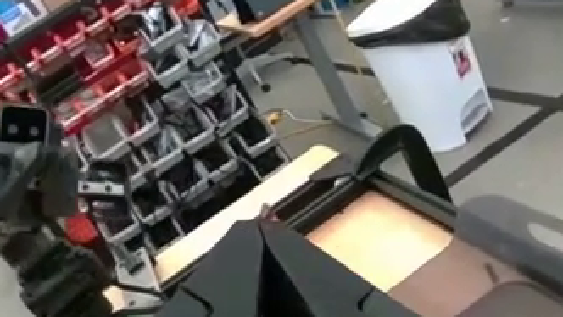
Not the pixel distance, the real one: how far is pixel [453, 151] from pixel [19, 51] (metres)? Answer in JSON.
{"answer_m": 1.76}
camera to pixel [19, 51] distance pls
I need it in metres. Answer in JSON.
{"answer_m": 2.00}
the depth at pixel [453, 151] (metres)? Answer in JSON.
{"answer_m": 2.29}
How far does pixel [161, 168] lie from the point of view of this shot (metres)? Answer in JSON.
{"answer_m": 2.22}
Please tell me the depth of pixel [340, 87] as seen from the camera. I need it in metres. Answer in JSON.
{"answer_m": 2.73}
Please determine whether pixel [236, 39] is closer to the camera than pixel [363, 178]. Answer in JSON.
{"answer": false}
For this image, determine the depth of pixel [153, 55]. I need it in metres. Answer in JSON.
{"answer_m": 2.14}
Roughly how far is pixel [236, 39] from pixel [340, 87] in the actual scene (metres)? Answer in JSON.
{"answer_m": 0.69}
